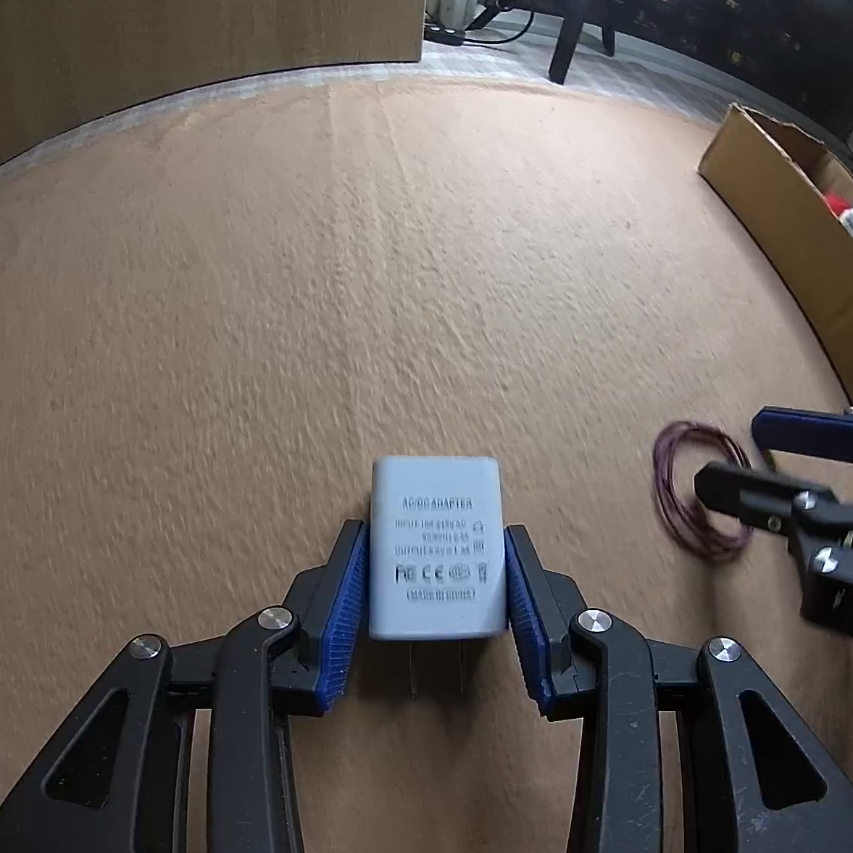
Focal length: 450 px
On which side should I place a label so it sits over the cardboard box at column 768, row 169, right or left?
right
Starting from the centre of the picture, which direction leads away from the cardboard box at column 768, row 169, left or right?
left
